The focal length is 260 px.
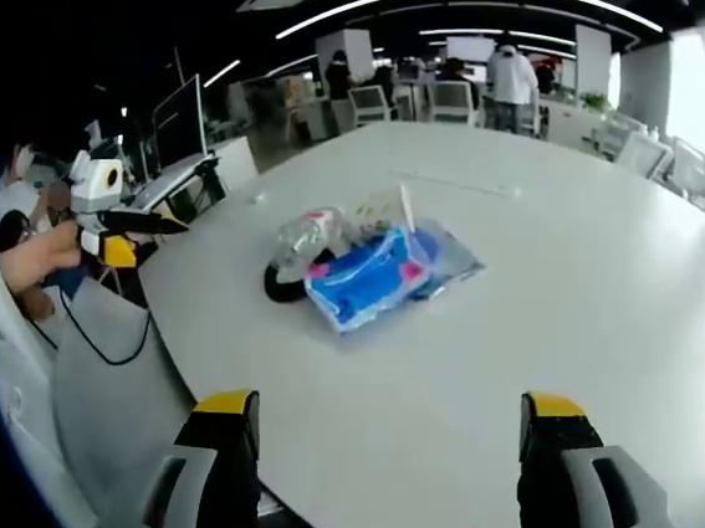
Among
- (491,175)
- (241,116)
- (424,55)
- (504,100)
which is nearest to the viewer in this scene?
(491,175)

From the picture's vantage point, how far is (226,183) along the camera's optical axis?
6.459 feet

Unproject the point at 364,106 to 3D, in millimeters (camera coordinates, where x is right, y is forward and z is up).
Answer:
(97, 2831, 1954)

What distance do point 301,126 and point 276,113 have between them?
634 millimetres

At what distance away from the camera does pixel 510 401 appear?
182 millimetres

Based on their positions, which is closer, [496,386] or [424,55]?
[496,386]

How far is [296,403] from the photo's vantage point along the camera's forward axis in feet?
0.751

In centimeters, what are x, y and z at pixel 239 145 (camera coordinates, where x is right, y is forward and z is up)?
(-98.5, 193.7, 100.5)

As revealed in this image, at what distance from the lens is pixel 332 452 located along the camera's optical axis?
18.6cm

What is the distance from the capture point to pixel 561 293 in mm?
251

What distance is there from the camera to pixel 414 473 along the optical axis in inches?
6.20

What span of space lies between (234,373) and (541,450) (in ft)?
0.987

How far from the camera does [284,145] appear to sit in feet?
14.621

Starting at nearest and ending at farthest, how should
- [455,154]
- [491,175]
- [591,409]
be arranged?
[591,409]
[491,175]
[455,154]

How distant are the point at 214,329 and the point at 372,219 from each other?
0.269 metres

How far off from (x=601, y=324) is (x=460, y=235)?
24.4cm

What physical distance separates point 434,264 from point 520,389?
18.5 cm

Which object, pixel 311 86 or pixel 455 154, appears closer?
pixel 455 154

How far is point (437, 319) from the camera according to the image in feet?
0.889

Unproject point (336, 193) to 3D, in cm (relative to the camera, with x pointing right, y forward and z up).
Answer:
(-3.7, 56.4, 15.6)

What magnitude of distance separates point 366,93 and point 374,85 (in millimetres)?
154

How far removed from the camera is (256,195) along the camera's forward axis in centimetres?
64.1

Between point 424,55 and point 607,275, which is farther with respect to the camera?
point 424,55
